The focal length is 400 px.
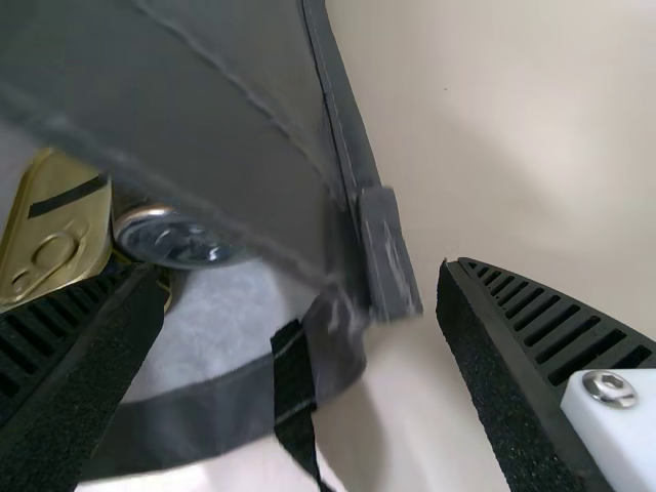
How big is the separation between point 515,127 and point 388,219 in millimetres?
106

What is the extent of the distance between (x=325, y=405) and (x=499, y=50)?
0.166m

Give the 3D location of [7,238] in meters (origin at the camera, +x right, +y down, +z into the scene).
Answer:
(-0.142, -0.003, 0.176)

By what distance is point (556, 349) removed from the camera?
7.6 cm

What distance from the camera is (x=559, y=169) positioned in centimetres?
14.7

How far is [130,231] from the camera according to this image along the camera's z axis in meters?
0.151

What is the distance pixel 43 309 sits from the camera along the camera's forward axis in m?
0.085

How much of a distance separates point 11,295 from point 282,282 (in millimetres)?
108

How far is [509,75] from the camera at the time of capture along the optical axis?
0.168m

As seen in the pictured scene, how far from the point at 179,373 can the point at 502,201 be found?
0.510 ft

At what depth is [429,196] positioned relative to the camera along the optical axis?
0.540 feet

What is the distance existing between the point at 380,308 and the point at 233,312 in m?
0.124

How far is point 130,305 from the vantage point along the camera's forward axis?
3.82 inches

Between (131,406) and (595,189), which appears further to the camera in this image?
(131,406)

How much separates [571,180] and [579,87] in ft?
0.133

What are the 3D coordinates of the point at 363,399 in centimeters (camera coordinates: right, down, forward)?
(1.3, 5.6, 14.8)

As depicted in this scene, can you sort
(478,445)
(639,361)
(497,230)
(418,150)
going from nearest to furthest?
(639,361)
(478,445)
(497,230)
(418,150)

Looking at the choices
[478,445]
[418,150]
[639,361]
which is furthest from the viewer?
[418,150]

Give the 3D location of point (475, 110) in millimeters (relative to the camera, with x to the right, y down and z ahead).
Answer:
(62, -57, 170)

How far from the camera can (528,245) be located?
142mm

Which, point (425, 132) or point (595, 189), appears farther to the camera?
point (425, 132)

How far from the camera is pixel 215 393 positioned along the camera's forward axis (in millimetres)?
172

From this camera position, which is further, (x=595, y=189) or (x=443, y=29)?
(x=443, y=29)
